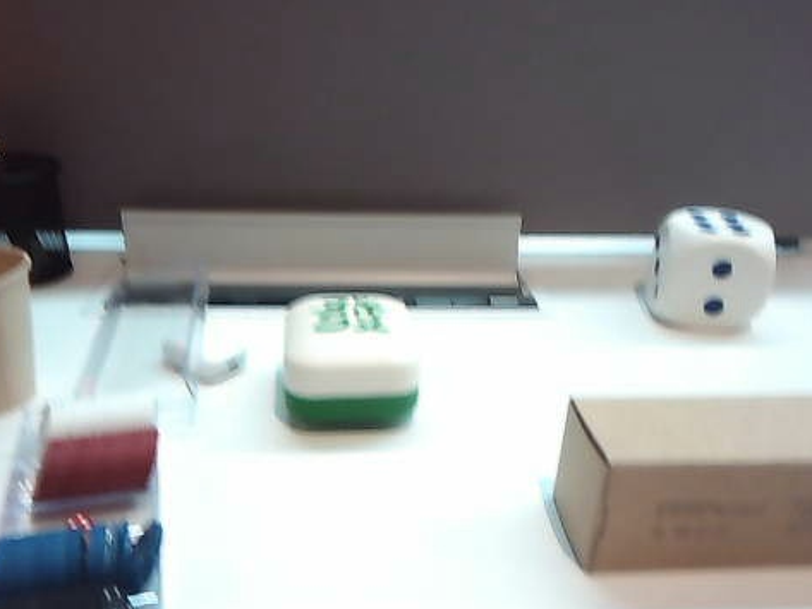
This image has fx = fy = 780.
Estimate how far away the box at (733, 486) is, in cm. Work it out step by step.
True size ~ 8.7 cm
Opposite edges: (732, 396), (734, 566)
Apparent size = sqrt((734 - 732)**2 + (566 - 396)**2) = 170 px
Distance = focal length * true size / apparent size = 780 * 8.7 / 170 = 39.9 cm
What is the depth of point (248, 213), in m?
0.72
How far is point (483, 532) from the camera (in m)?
0.41
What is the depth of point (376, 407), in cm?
48.8
